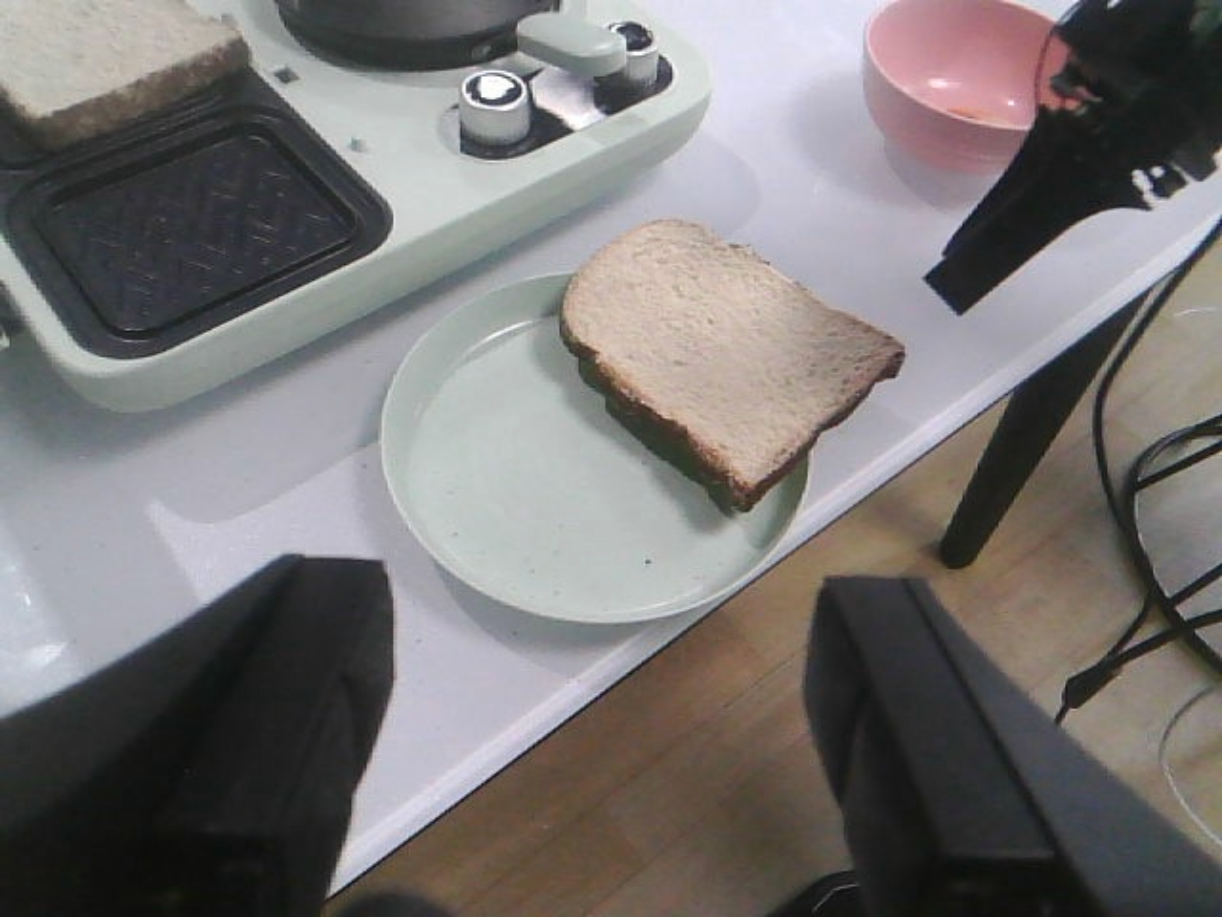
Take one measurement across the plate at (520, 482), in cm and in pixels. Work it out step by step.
True span ≈ 17.4 cm
Edge pixels: (413, 347), (724, 595)
Span in pixels = √((724 - 413)² + (595 - 347)²) = 398 px
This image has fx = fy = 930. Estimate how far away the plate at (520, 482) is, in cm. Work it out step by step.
Depth = focal length · true span / span in pixels = 930 · 17.4 / 398 = 40.7 cm
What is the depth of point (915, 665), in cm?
9.3
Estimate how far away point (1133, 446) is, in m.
1.515
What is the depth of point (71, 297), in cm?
37.7
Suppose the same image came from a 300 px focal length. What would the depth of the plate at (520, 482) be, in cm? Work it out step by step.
Depth = focal length · true span / span in pixels = 300 · 17.4 / 398 = 13.1 cm
